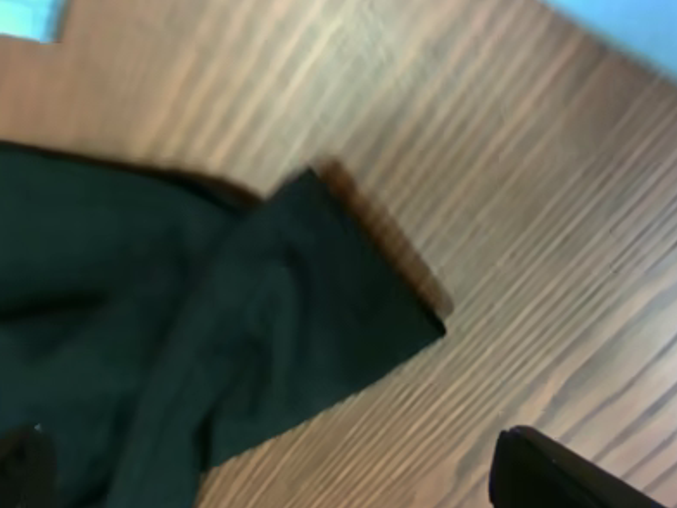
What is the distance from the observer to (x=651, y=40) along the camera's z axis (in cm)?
15.2

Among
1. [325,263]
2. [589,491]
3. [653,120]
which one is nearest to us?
[589,491]

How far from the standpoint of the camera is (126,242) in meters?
0.21

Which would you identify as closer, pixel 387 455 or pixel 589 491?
pixel 589 491

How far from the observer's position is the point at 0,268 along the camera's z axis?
9.20 inches

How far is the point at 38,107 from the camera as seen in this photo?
20.3cm

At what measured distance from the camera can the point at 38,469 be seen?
85 mm

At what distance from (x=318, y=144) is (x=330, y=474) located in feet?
0.44

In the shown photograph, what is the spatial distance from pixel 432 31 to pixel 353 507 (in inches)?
7.25

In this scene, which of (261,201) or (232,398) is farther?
(232,398)

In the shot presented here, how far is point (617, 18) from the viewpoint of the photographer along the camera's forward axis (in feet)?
0.49

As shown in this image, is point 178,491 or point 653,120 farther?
point 178,491

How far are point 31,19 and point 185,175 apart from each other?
0.253ft

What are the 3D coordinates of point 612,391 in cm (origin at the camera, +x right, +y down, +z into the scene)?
(8.8, 4.5, 19.4)

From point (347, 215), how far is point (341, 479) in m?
0.11

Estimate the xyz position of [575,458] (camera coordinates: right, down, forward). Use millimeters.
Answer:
(33, 29, 82)

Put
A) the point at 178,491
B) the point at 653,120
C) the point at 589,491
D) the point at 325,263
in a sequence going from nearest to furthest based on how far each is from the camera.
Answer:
1. the point at 589,491
2. the point at 653,120
3. the point at 325,263
4. the point at 178,491

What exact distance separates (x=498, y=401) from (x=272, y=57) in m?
0.14

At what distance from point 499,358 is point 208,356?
0.11 metres

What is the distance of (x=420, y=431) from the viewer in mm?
215

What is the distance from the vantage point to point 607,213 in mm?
175

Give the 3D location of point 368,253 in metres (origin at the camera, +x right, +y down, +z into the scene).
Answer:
(0.009, 0.000, 0.187)

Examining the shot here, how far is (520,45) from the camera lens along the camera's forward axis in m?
0.16
